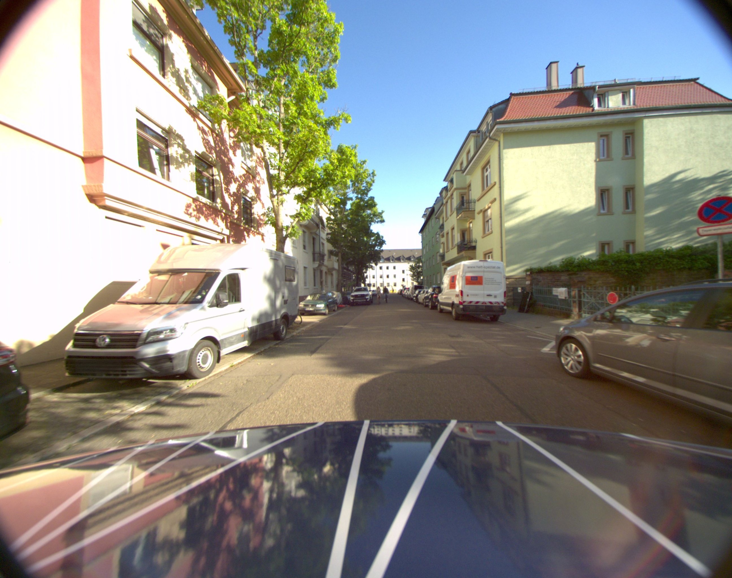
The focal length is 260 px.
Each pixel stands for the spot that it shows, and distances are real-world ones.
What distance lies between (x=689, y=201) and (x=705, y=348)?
2056 centimetres

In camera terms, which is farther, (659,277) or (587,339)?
(659,277)

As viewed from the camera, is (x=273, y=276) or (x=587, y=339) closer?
(x=587, y=339)

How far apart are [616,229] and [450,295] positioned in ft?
40.0

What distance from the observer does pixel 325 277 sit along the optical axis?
1228 inches

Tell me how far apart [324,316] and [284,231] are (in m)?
6.42

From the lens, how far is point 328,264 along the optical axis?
32585 mm

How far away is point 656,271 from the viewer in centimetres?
1236

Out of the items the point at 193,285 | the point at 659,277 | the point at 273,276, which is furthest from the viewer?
the point at 659,277

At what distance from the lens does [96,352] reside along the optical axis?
3.91m

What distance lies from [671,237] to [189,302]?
23678 mm

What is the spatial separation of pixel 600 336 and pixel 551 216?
51.0ft

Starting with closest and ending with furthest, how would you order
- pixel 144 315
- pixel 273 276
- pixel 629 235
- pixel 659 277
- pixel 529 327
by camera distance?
pixel 144 315, pixel 273 276, pixel 529 327, pixel 659 277, pixel 629 235

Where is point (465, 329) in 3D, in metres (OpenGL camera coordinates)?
(3.73, -1.44, -9.80)

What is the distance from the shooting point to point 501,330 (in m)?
9.59

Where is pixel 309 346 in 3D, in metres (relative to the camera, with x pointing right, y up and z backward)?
(-1.74, -1.66, -7.74)

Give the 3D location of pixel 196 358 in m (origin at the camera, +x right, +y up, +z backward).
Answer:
(-3.09, -1.21, -4.63)

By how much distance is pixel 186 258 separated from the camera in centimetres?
581

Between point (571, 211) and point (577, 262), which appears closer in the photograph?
point (577, 262)

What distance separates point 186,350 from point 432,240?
40709mm

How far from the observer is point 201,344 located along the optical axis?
15.8 feet

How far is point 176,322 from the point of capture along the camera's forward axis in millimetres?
4415

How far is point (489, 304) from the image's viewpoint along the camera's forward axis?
1078cm
